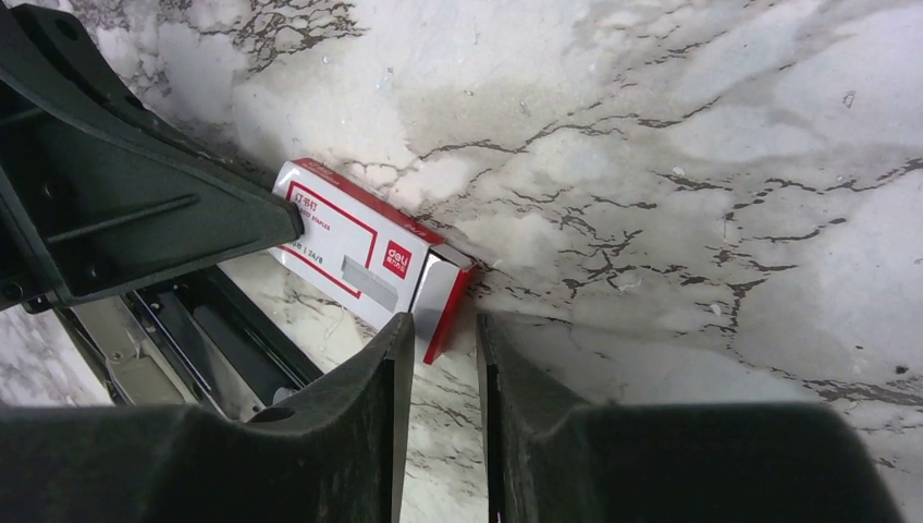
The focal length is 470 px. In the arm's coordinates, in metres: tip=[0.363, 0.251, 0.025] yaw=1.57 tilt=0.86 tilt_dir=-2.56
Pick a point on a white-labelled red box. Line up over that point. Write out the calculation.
White-labelled red box: at (370, 256)
Where the gripper would land: (449, 323)
Gap right in the picture ≈ -0.030 m
Gap up in the picture ≈ 0.019 m
Picture right, in the arm's axes = (cos(yaw), sin(yaw)) = (cos(1.57), sin(1.57)) = (0.001, 1.000)
Picture up, in the arm's axes = (-sin(yaw), cos(yaw)) = (-1.000, 0.001)
Move = gap right × picture right + gap up × picture up = -0.030 × (0.001, 1.000) + 0.019 × (-1.000, 0.001) = (-0.019, -0.030) m
Goal = tip + move = (0.363, 0.251) + (-0.019, -0.030) = (0.344, 0.221) m
Length of the move = √((-0.019)² + (-0.030)²) = 0.036 m
Already lined up (within 0.02 m)? 0.036 ≥ 0.02, so no
